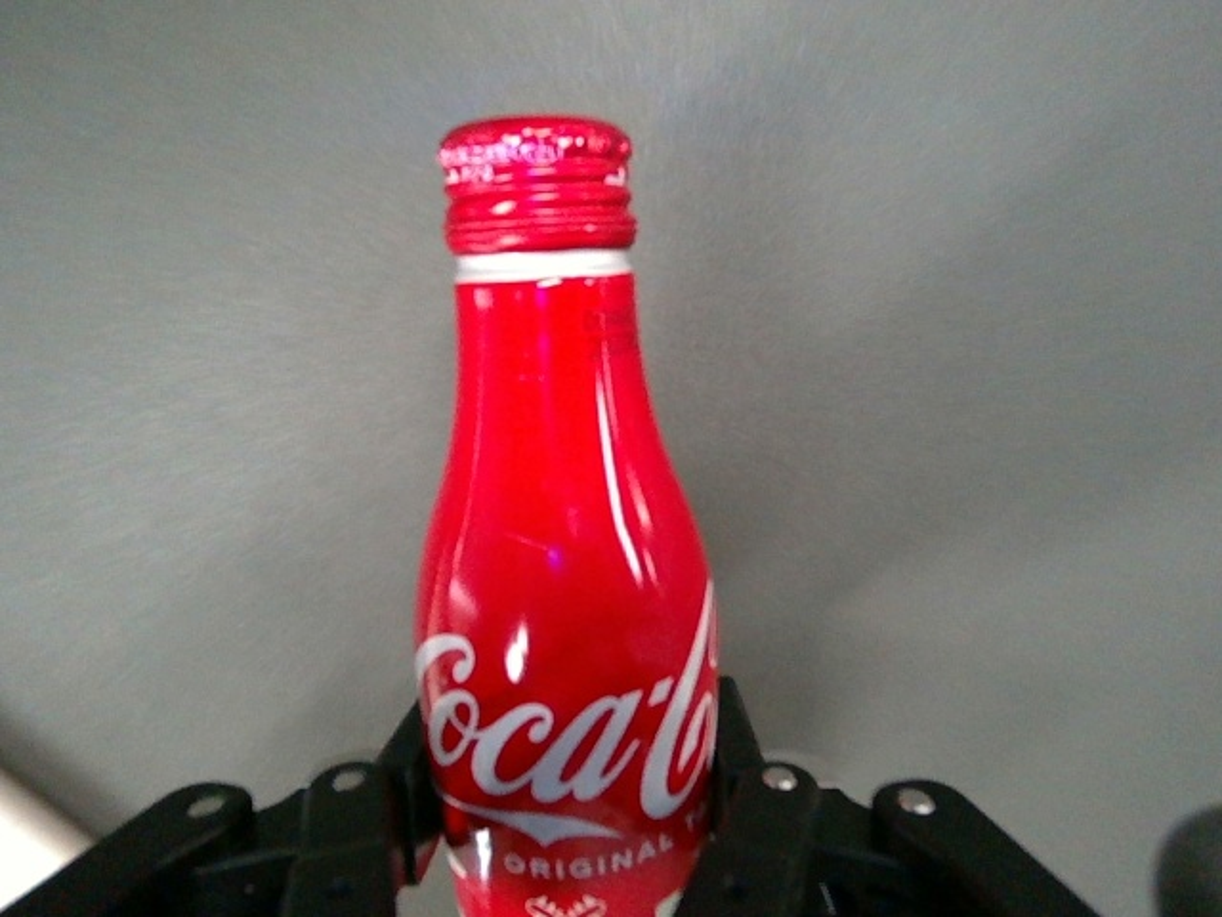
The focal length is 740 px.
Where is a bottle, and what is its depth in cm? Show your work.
Position in the image: (566, 616)
Opposite edges: (434, 516), (692, 516)
Size in pixels = 692 - 434 = 258 px
True size ≈ 3.9 cm
Depth = focal length * true size / size in pixels = 740 * 3.9 / 258 = 11.2 cm
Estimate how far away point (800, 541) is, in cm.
19.9
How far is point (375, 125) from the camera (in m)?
0.170
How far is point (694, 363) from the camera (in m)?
0.186
